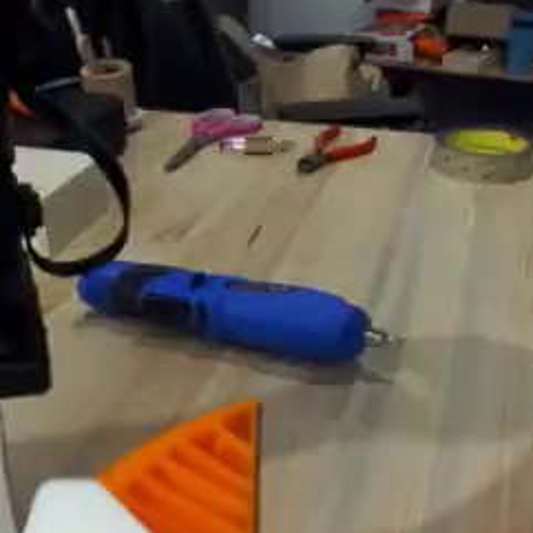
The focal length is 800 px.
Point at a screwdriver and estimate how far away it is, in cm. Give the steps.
Position in the image: (284, 321)
Endpoints: (77, 288), (387, 337)
Apparent size = √((387 − 77)² + (337 − 288)²) = 314 px
Physical size ≈ 21.5 cm
Distance = focal length × physical size / apparent size = 800 × 21.5 / 314 = 54.8 cm
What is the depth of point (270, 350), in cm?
51.9
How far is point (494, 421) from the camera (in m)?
0.470
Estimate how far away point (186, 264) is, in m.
0.649
